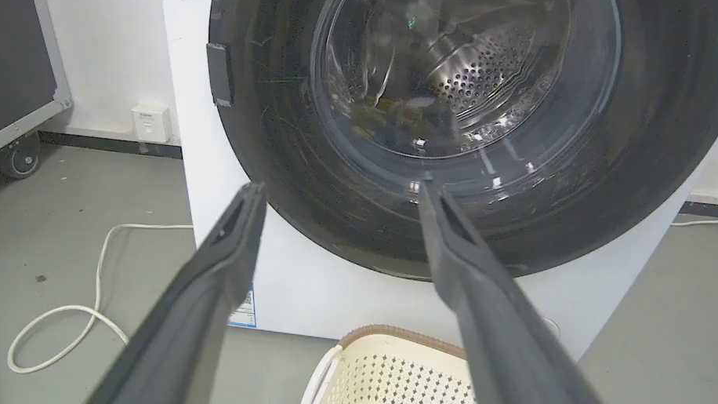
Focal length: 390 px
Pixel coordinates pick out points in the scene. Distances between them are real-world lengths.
<question>How far off is the spot at <434, 101> from the spot at <675, 163>?</question>
<answer>246 mm</answer>
<question>The spot at <631, 264> and the spot at <434, 101>: which one is nearer to the camera?</question>
<answer>the spot at <434, 101></answer>
<question>Checking: how far is the spot at <126, 81> from my camera right now?</question>
<answer>1011 mm</answer>
<question>Find the difference in distance from the camera, the spot at <712, 293> versus the spot at <675, 163>.</question>
<answer>490 mm</answer>
<question>So how far is the spot at <712, 293> from the spot at <540, 180>?</question>
<answer>762 mm</answer>
<question>From where this photo was taken, how far away is the spot at <540, 180>?</question>
<answer>431 mm</answer>
